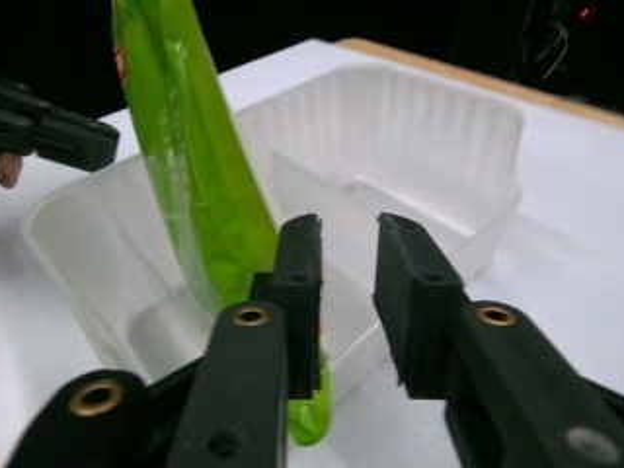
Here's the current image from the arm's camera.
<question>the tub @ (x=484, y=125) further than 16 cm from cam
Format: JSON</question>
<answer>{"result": true}</answer>
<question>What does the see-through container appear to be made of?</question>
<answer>Translucent plastic</answer>
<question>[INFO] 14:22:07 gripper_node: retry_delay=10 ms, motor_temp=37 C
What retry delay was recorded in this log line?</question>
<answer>10 ms</answer>
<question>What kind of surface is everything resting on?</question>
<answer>A white tabletop</answer>
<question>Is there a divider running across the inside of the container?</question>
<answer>Yes</answer>
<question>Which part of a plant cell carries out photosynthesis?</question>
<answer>The chloroplast</answer>
